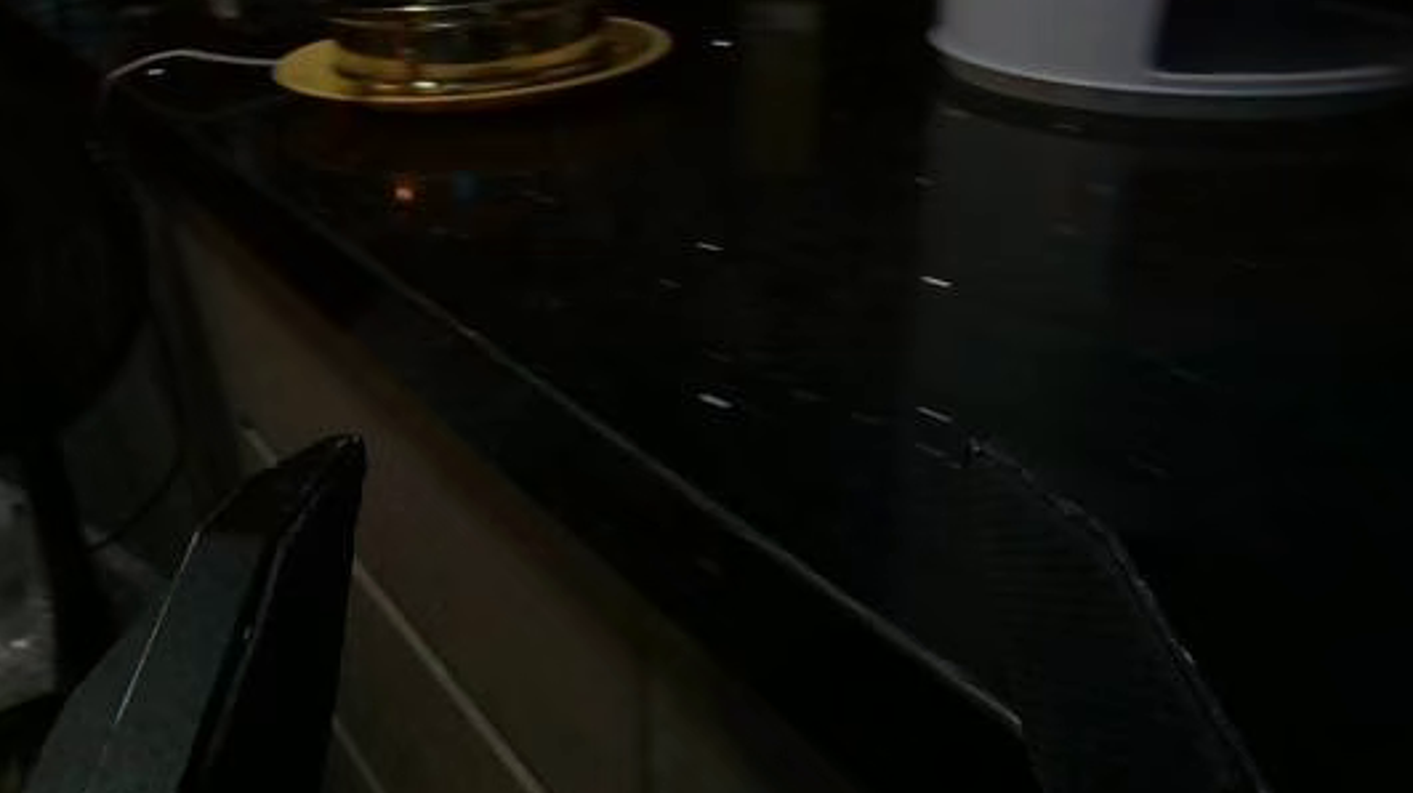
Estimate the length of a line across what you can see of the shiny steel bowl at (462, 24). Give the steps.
Real size ≈ 13.1 cm
Opposite edges: (333, 35), (604, 13)
Size in the image = √((604 - 333)² + (35 - 13)²) = 272 px
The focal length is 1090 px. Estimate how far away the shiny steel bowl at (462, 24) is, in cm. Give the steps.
Depth = focal length × real size / size in the image = 1090 × 13.1 / 272 = 52.5 cm
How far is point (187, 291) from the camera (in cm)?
74.9
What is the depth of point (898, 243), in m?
0.340
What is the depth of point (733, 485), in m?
0.227
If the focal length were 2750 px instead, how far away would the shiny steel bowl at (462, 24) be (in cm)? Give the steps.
Depth = focal length × real size / size in the image = 2750 × 13.1 / 272 = 132.4 cm
